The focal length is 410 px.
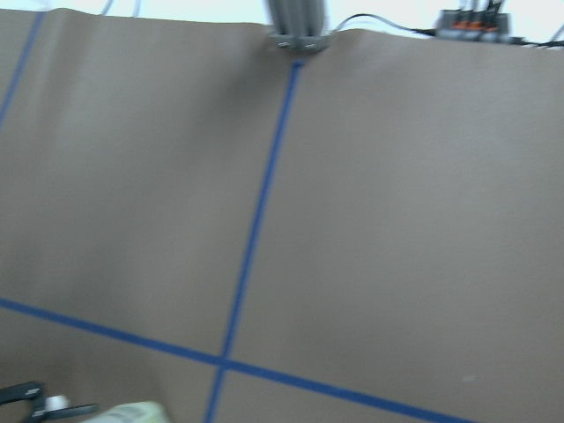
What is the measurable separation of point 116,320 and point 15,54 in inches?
17.37

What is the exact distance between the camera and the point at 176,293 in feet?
1.540

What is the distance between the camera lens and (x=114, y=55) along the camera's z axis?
56.8cm

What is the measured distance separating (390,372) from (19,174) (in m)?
0.536

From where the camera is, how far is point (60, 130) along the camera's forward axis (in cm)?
55.9

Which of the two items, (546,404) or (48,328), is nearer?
(546,404)

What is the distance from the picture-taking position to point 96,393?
0.463 metres

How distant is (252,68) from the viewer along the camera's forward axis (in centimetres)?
51.5

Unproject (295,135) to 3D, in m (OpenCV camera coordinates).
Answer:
(0.016, -0.089, 0.482)

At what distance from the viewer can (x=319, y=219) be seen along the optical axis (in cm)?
45.3

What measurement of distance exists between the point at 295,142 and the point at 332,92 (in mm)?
75

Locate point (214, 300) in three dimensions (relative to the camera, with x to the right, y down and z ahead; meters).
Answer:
(-0.076, 0.102, 0.458)

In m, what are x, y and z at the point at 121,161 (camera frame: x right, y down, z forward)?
(-0.208, -0.063, 0.526)

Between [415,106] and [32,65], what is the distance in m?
0.546

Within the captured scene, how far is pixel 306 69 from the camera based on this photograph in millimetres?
498

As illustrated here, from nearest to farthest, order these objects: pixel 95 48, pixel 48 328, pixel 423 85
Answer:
pixel 423 85, pixel 48 328, pixel 95 48

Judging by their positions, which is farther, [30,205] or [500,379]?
[30,205]

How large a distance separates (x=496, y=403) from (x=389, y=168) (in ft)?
0.821

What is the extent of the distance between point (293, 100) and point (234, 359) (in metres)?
0.307

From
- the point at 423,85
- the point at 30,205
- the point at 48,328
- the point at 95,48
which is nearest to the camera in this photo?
the point at 423,85

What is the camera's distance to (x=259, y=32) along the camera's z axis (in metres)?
0.524

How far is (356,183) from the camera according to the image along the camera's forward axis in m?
0.453
